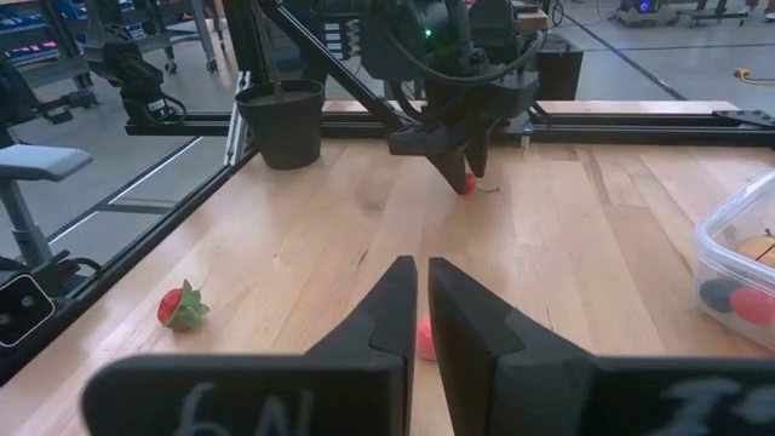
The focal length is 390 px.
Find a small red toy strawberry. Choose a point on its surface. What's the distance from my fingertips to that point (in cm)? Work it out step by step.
Where the fingertips would meet: pixel (423, 282), depth: about 10.9 cm
Small red toy strawberry: pixel (182, 310), depth: about 30.7 cm
Forward = object depth - fingertip depth = 30.7 - 10.9 = 19.8 cm
Right of the fingertips: about -17.1 cm
Down from the fingertips: about 5.6 cm
Distance = sqrt(forward^2 + right^2 + down^2) = sqrt(19.8^2 + (-17.1)^2 + 5.6^2) = 26.8 cm
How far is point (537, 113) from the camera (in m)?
0.603
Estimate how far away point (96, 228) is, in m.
2.024
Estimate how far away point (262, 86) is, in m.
0.569
